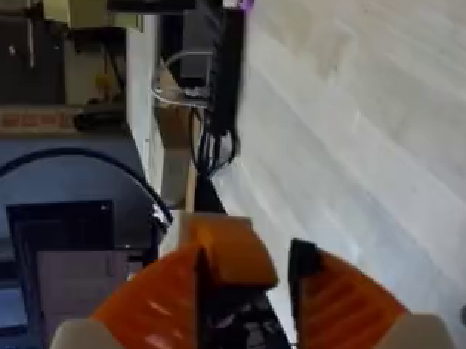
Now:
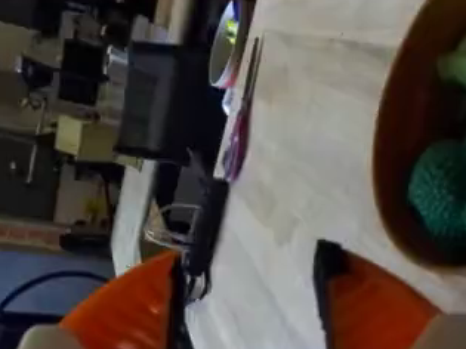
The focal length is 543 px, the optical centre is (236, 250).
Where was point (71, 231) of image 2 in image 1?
[84, 111]
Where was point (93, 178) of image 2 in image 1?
[98, 51]
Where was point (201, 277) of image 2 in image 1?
[227, 136]
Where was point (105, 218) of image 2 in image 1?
[118, 92]
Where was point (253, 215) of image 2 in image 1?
[281, 44]
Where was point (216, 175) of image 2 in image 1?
[227, 4]
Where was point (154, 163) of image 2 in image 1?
[155, 17]
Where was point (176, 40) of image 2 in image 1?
out of view
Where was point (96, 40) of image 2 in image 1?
out of view
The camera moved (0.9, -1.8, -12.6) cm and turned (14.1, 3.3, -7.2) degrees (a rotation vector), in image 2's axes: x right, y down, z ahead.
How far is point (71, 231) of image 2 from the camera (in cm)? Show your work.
In image 1: (84, 111)
Lens distortion: small
With the camera's turn undone = (84, 111) rotated by (-14.1, -3.3, 7.2) degrees = (66, 227)
Parallax in x = 66 − 71 = -5 px, too small to triangulate
Estimated depth ≈ 280.4 cm
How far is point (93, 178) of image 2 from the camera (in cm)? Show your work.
In image 1: (98, 51)
Lens distortion: small
With the camera's turn undone = (98, 51) rotated by (-14.1, -3.3, 7.2) degrees = (90, 174)
Parallax in y = 174 − 178 = -4 px, too small to triangulate
Estimated depth ≈ 424.2 cm
